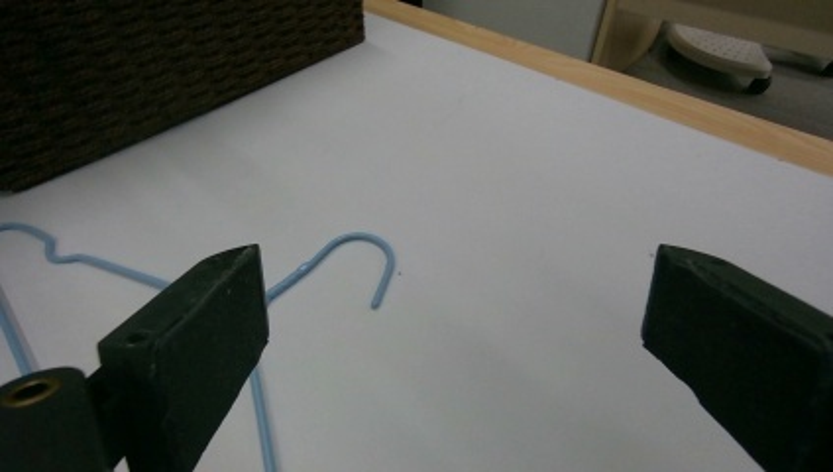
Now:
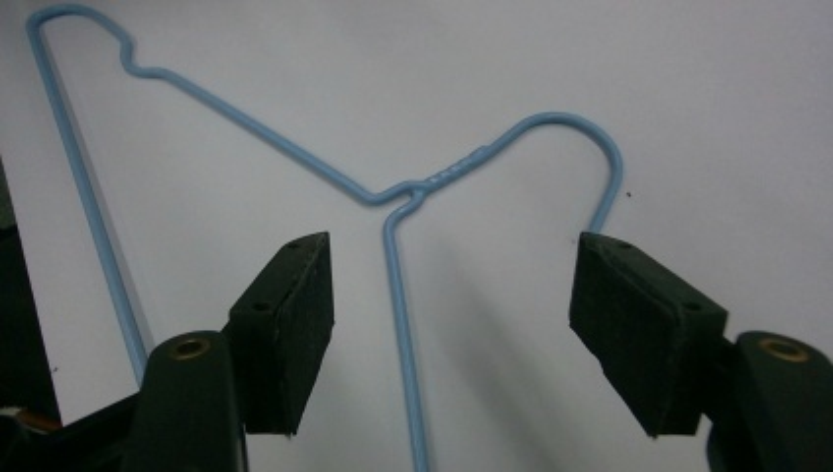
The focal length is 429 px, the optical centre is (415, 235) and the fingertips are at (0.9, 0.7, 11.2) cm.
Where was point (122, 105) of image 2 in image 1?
[46, 284]
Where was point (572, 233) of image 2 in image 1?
[366, 305]
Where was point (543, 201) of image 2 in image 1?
[346, 289]
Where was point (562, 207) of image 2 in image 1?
[360, 290]
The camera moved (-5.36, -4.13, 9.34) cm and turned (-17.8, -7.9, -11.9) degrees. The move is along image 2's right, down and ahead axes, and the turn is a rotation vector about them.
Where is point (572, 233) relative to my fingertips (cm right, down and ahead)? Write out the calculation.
Match in image 1: (366, 305)
Lens distortion: small
With the camera's turn undone = (366, 305) rotated by (17.8, 7.9, 11.9) degrees = (426, 166)
Parallax in x = 426 - 572 = -146 px
Pixels from centre = 426 - 415 = 11 px
Depth = (focal length · move right - pixels from centre · move ahead) / parallax = (429 · (-5.36) - 11 · 9.34) / (-146) = (-2299.44 - 102.74) / (-146) = -2402.18 / (-146) = 16.5 cm
Right of the camera = (x - centre x) · depth / focal length = (572 - 415) · 16.5 / 429 = 6.0 cm
Down from the camera = (y - centre y) · depth / focal length = (233 - 235) · 16.5 / 429 = -0.1 cm
Offset = (right, down, depth) - fingertips = (6.0, -0.1, 16.5) - (0.9, 0.7, 11.2) = (5.1, -0.8, 5.3) cm
Between the fingers? no
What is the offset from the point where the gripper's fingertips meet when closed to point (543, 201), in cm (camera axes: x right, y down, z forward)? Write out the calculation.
Match in image 1: (346, 289)
Lens distortion: small
With the camera's turn undone = (346, 289) rotated by (17.8, 7.9, 11.9) degrees = (410, 146)
Parallax in x = 410 - 543 = -133 px
Pixels from centre = 410 - 415 = -5 px
Depth = (focal length · move right - pixels from centre · move ahead) / parallax = (429 · (-5.36) - (-5) · 9.34) / (-133) = (-2299.44 - (-46.7)) / (-133) = -2252.74 / (-133) = 16.9 cm
Right of the camera = (x - centre x) · depth / focal length = (543 - 415) · 16.9 / 429 = 5.0 cm
Down from the camera = (y - centre y) · depth / focal length = (201 - 235) · 16.9 / 429 = -1.3 cm
Offset = (right, down, depth) - fingertips = (5.0, -1.3, 16.9) - (0.9, 0.7, 11.2) = (4.1, -2.0, 5.7) cm
Between the fingers? no
